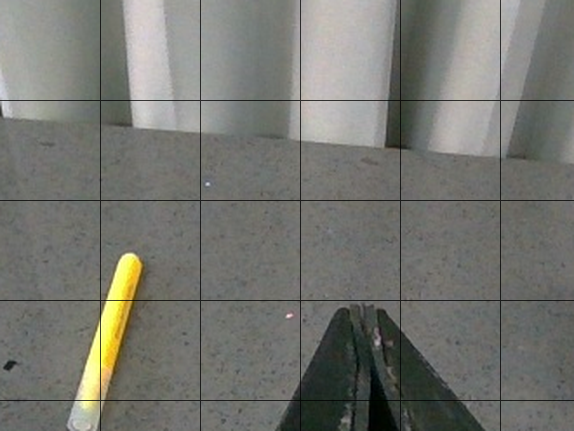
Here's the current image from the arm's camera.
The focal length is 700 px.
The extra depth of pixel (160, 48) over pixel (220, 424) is 0.204 metres.
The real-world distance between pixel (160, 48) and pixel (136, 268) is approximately 0.212 metres.
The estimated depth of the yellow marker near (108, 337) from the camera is 0.407 metres.
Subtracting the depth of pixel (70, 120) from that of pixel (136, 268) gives -0.202 metres.
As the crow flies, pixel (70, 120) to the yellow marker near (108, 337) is 0.320 metres.
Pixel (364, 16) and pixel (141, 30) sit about 0.185 metres from each other.
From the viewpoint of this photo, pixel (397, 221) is 0.540 metres away.
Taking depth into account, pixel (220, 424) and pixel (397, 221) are 0.231 metres apart.
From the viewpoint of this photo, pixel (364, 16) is 0.551 metres away.
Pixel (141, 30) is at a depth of 0.575 metres.
